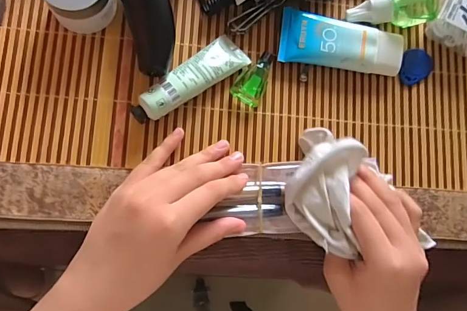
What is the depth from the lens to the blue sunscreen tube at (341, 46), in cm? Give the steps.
Edges: (280, 34), (404, 51)
True size parallel to the image plane: about 11.6 cm
Size in pixels = sqrt((404 - 280)^2 + (51 - 34)^2) = 125 px
Focal length: about 380 px
Depth = focal length * true size / size in pixels = 380 * 11.6 / 125 = 35.3 cm
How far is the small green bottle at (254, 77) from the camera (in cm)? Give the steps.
Edges: (268, 52), (242, 103)
True size parallel to the image plane: about 5.2 cm
Size in pixels = sqrt((268 - 242)^2 + (103 - 52)^2) = 57 px
Depth = focal length * true size / size in pixels = 380 * 5.2 / 57 = 34.7 cm
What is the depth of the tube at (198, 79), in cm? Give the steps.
Edges: (131, 113), (239, 48)
True size parallel to the image plane: about 10.8 cm
Size in pixels = sqrt((239 - 131)^2 + (113 - 48)^2) = 126 px
Depth = focal length * true size / size in pixels = 380 * 10.8 / 126 = 32.6 cm
